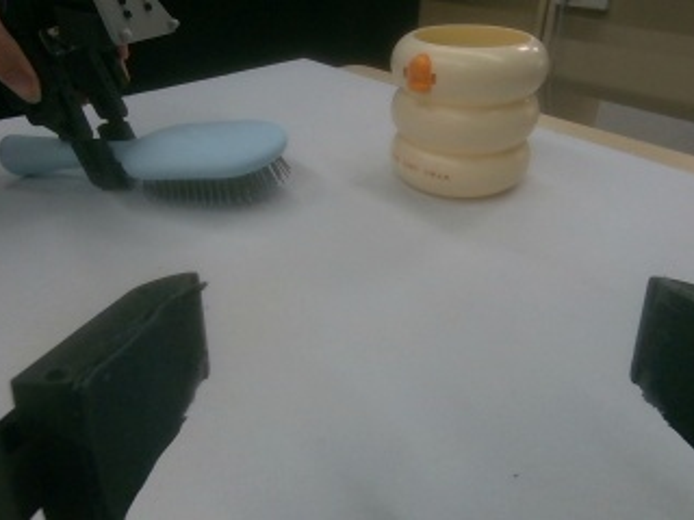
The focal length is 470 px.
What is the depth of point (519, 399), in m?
0.19
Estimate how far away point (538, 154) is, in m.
0.39
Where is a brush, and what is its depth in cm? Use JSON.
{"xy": [200, 163], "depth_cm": 31.5}
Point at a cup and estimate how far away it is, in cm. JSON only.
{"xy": [469, 70], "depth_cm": 27.6}
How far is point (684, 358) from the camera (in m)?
0.08
